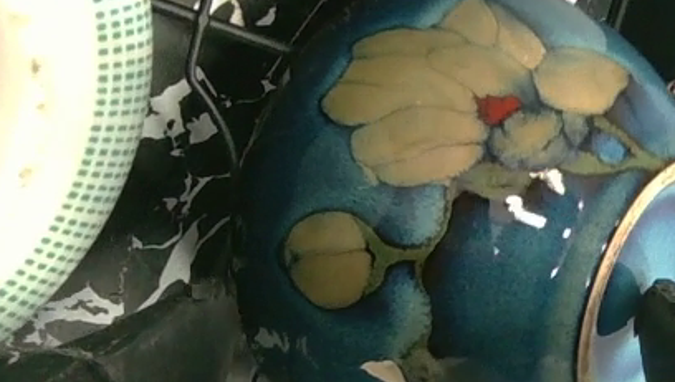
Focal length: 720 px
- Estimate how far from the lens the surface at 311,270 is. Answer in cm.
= 13.4
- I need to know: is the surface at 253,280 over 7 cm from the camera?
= yes
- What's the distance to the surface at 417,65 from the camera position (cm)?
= 13.3
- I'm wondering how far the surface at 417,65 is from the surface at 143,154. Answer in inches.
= 2.7
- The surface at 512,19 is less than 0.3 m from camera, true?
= yes
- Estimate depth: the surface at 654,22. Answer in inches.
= 8.7
